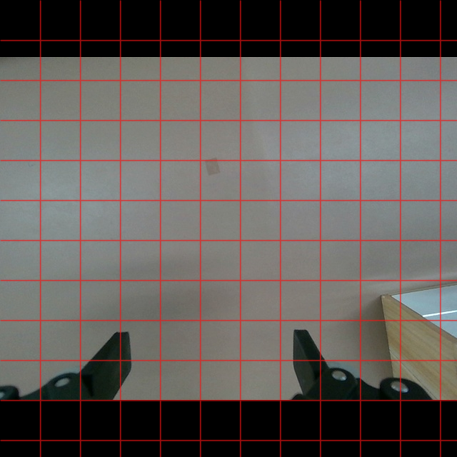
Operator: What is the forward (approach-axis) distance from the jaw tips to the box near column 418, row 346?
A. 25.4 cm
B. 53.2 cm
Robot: A
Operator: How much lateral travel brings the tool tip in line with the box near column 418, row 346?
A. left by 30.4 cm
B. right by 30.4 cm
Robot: B
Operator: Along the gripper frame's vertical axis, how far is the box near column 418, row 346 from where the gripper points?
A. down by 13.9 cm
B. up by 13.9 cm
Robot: A
